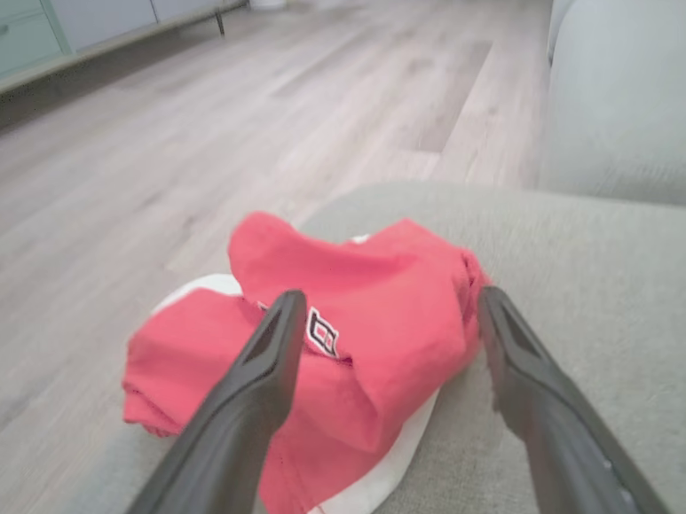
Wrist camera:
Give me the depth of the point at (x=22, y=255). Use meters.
1.049 meters
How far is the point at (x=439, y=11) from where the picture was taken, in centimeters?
266.6 centimeters
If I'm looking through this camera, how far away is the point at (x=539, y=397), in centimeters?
7.2 centimeters
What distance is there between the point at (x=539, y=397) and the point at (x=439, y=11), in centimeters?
308.5 centimeters
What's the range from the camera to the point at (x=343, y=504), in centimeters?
16.7 centimeters
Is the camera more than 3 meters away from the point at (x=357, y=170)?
no
